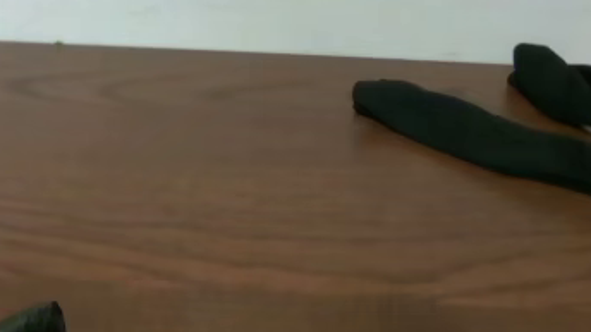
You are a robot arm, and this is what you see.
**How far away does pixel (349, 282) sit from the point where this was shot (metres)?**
0.331m.

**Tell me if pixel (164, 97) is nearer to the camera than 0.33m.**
No.

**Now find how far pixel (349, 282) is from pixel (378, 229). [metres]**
0.052m.

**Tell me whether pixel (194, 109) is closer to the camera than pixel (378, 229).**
No.

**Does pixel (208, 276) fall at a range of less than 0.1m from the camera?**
No.

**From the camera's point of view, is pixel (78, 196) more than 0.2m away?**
Yes.

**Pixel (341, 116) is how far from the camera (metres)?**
0.495m.

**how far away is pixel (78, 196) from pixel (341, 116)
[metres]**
0.223m.

